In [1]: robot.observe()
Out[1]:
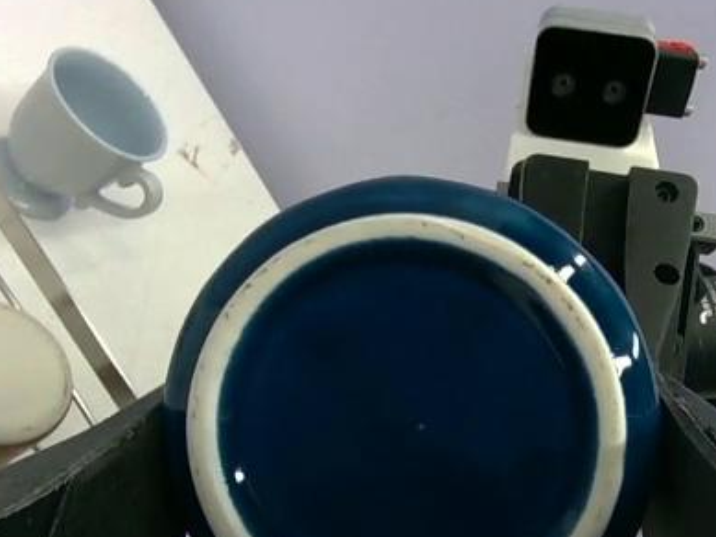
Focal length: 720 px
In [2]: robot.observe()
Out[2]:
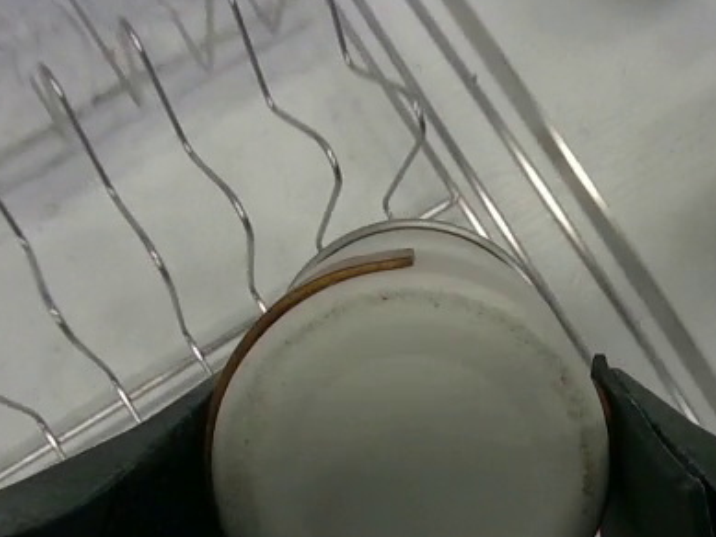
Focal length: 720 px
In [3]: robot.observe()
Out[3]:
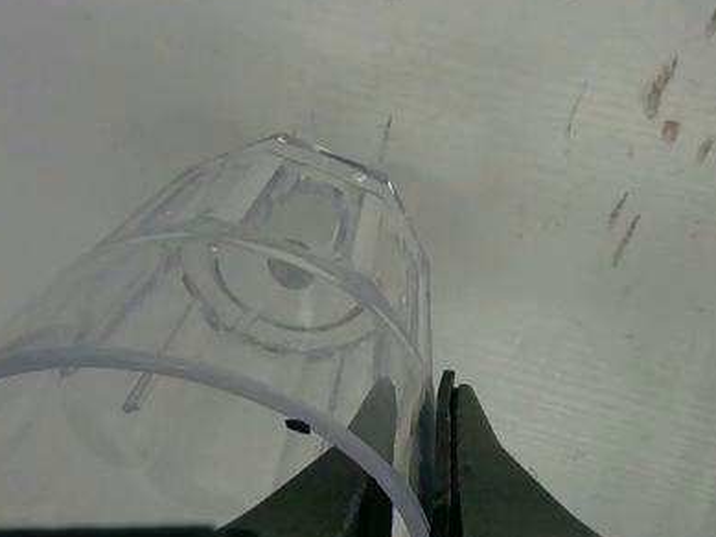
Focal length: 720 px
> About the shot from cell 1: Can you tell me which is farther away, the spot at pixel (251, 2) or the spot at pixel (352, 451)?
the spot at pixel (251, 2)
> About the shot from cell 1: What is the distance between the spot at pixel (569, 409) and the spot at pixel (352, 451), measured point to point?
35 millimeters
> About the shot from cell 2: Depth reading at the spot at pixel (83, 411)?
301 millimeters
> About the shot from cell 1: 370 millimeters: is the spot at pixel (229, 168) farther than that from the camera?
yes
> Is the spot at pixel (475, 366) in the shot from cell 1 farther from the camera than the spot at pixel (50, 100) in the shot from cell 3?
no
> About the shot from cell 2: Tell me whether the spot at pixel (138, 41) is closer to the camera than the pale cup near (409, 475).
no
